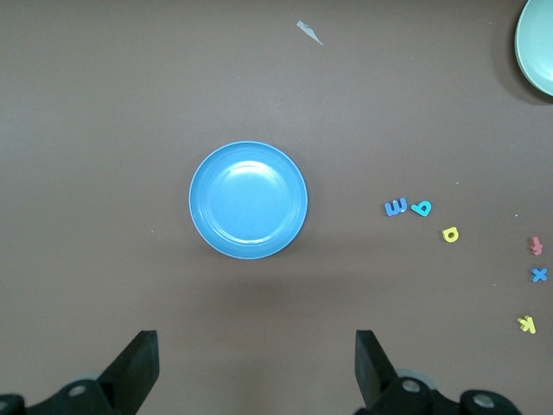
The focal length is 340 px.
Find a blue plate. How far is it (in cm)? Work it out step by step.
Pixel: (248, 200)
Edges: (188, 200), (308, 200)
Size in the image = 308 − 188 = 120 px
Actual size ≈ 19.9 cm
Distance = focal length × actual size ÷ size in the image = 340 × 19.9 ÷ 120 = 56.4 cm
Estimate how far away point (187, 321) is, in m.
0.609
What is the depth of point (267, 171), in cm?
56.6
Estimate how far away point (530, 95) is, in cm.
55.6
